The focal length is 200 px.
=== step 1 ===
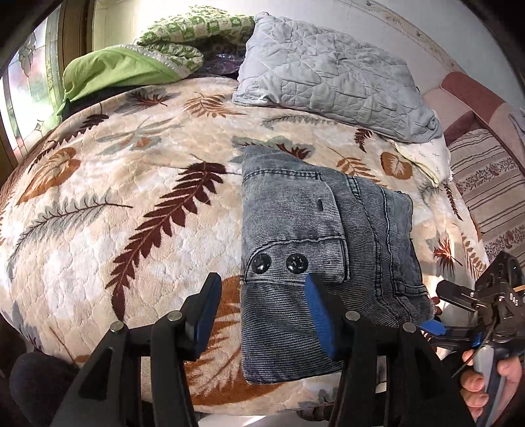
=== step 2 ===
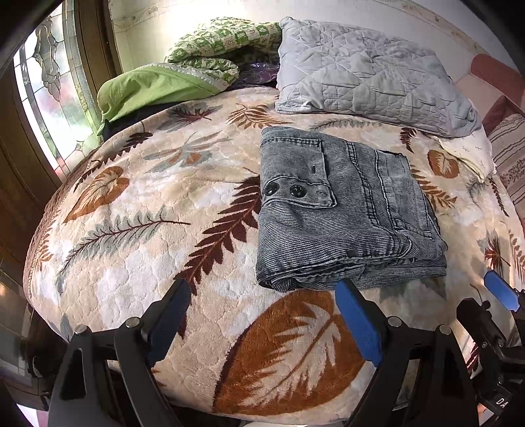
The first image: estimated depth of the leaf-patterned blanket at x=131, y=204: 19.7cm
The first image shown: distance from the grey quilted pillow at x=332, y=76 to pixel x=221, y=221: 45.7cm
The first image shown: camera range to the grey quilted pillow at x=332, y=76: 37.4cm
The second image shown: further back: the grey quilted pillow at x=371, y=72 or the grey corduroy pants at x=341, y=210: the grey quilted pillow
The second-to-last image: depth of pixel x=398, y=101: 38.3cm
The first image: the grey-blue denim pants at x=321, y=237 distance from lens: 14.8cm
